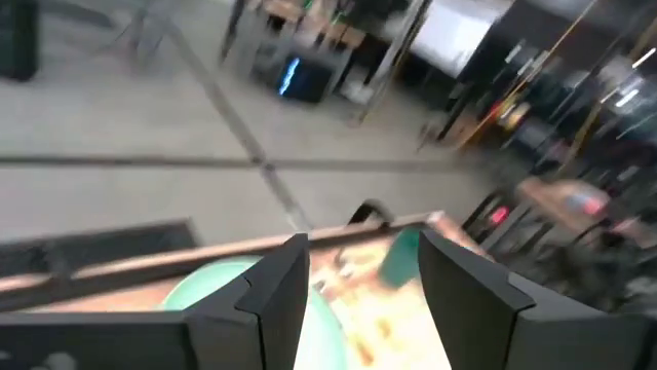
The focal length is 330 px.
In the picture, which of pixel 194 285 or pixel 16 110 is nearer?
pixel 194 285

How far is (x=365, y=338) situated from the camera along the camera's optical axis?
530 millimetres

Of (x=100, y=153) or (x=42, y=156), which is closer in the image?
(x=42, y=156)

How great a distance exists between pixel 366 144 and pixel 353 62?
3.673ft

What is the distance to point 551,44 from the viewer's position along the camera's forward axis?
356.4cm

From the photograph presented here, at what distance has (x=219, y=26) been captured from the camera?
4.36m

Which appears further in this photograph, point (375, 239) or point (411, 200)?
point (411, 200)

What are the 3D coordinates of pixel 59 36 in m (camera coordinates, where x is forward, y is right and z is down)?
(2.520, -2.090, -1.163)

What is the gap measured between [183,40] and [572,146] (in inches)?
172.21

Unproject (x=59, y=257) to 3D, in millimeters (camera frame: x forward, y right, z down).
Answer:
(389, -323, 82)

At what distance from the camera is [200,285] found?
44.3 centimetres

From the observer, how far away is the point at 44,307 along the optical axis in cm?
36.7

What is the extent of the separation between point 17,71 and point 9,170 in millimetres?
793

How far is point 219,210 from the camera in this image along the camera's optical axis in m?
1.84

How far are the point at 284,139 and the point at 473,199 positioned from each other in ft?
7.25

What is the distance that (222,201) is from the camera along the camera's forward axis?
6.238 feet

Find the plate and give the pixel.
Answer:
(216,282)

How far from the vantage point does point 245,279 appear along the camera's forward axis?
72 millimetres
